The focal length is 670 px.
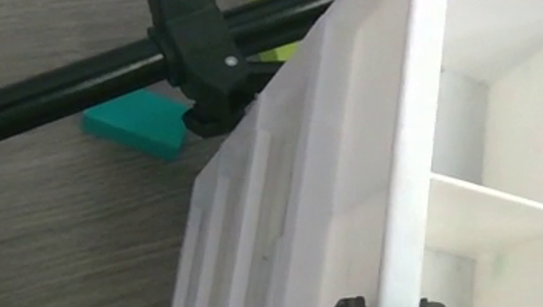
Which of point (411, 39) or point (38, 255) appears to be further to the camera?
point (38, 255)

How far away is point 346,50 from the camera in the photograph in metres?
0.18

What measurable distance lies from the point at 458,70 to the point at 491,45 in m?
0.02

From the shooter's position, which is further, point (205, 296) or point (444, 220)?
point (205, 296)

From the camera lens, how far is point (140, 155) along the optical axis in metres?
0.39

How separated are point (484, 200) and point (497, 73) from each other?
7.0 cm

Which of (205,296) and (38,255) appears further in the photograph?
(38,255)

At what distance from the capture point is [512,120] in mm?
214

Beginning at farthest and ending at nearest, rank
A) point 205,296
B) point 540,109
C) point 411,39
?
1. point 205,296
2. point 540,109
3. point 411,39

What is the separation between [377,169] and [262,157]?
10.3 cm

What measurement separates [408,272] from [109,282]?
272mm

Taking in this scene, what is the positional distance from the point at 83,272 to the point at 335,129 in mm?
231

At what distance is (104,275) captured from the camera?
0.36m

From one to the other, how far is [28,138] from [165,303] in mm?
109

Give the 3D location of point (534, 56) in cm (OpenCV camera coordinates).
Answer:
(8.5, -3.2, 21.0)

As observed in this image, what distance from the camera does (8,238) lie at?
358 mm

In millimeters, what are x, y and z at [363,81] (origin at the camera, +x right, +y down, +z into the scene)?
(22, -17, 160)

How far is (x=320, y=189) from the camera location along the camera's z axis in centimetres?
16.9

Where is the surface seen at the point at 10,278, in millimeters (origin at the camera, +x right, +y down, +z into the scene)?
(-126, 63, 352)

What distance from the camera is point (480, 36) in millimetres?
203

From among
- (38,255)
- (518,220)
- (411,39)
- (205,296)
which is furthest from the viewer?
(38,255)

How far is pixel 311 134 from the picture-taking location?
184 mm

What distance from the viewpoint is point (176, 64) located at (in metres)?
0.30
